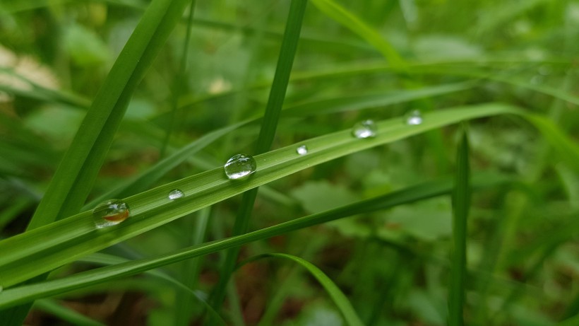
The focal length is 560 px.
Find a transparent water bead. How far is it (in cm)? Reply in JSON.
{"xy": [110, 213], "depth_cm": 5.9}
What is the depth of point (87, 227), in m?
0.06
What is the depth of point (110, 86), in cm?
6.1
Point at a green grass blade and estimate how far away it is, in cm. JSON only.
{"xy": [162, 166], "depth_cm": 7.1}
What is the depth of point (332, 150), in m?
0.07
